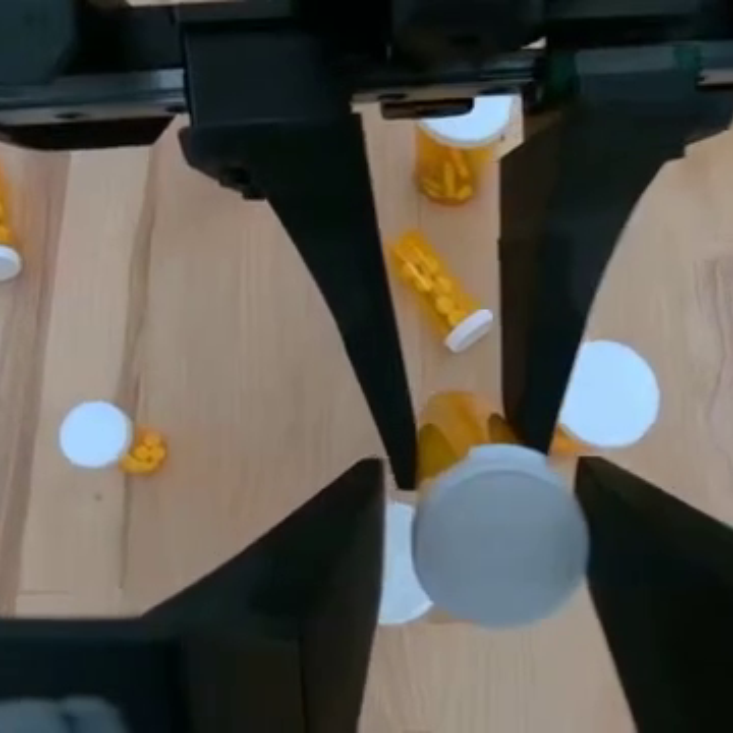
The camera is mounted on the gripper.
Would the pill bottle at x=455, y=139 need a longer hook than the white cap at x=499, y=550 to pull it in to the camera? Answer: Yes.
Which side of the image is free of the white cap at x=499, y=550, left or right? Answer: Left.
If this photo were turned upside down, which would then appear higher in it: the white cap at x=499, y=550 or the pill bottle at x=455, y=139? Answer: The white cap.
